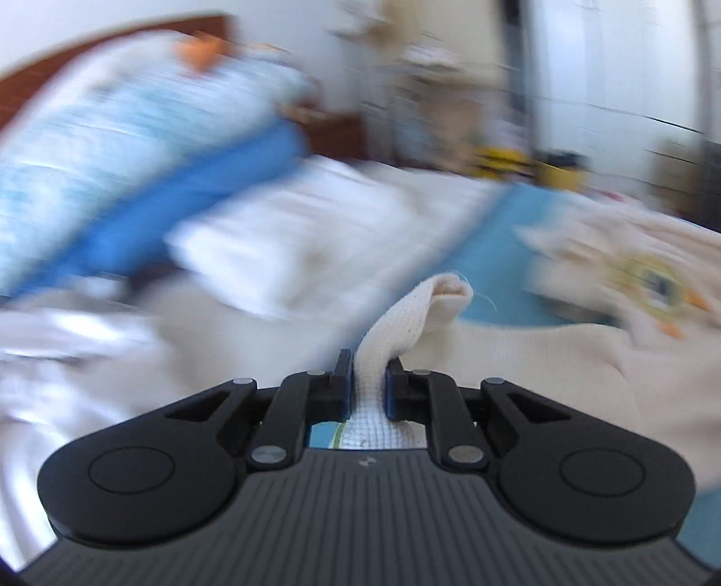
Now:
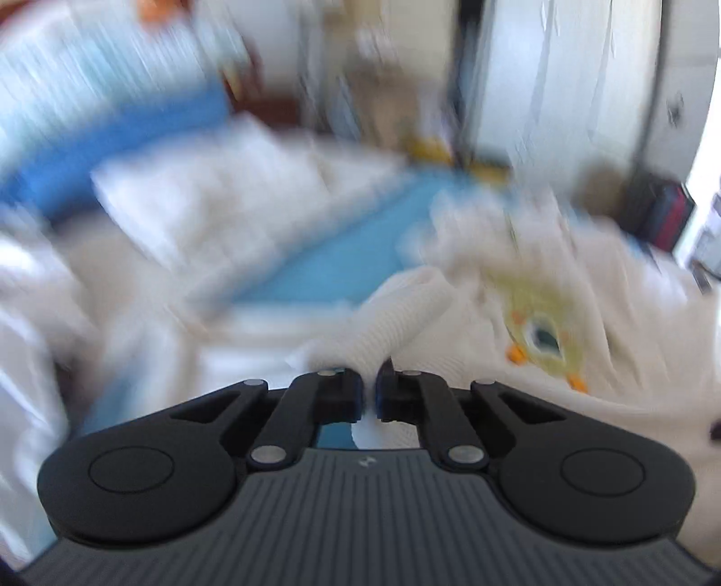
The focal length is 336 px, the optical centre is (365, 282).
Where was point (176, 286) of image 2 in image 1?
[283, 345]
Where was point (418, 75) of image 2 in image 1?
[474, 77]
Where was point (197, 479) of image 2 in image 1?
on the gripper
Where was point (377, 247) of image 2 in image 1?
[488, 276]
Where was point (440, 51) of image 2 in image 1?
[490, 48]
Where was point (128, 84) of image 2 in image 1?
[188, 131]
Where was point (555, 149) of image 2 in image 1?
[622, 133]
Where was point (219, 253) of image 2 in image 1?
[324, 302]
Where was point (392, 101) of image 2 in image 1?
[456, 107]
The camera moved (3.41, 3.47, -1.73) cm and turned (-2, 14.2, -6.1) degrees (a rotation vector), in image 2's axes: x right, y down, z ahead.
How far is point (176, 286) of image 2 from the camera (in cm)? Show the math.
Same point in image 1: (283, 345)
Lens distortion: too large to triangulate
Depth by eye: about 31.3 cm
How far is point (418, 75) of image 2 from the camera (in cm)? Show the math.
Same point in image 1: (474, 77)
Lens distortion: too large to triangulate
Depth by eye: about 161.7 cm
